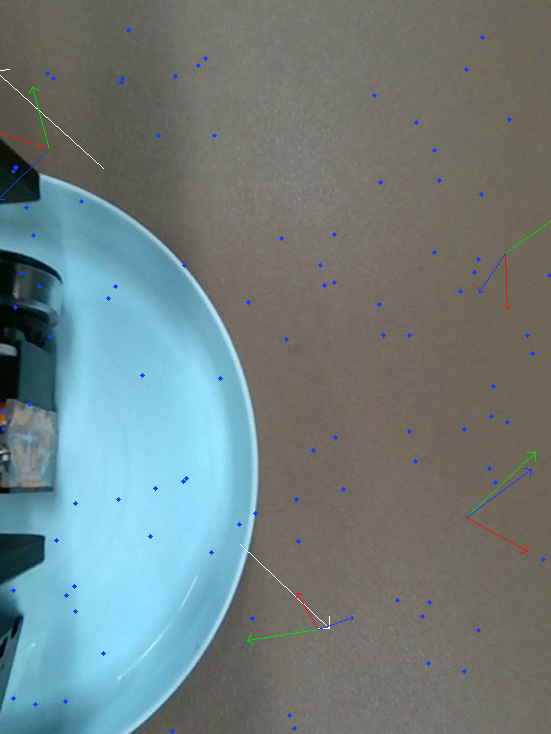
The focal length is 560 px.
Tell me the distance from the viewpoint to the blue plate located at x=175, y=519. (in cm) 17.0 cm.
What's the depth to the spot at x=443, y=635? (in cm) 17.3 cm.
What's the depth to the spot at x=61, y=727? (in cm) 15.2 cm.
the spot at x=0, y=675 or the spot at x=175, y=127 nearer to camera The spot at x=0, y=675.
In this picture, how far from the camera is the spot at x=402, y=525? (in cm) 17.8 cm.
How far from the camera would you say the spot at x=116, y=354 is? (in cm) 17.8 cm.
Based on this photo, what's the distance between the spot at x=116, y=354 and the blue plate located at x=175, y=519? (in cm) 5.6 cm.
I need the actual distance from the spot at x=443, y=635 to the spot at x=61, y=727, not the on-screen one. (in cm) 11.9 cm.
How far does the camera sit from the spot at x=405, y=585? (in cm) 17.5 cm.
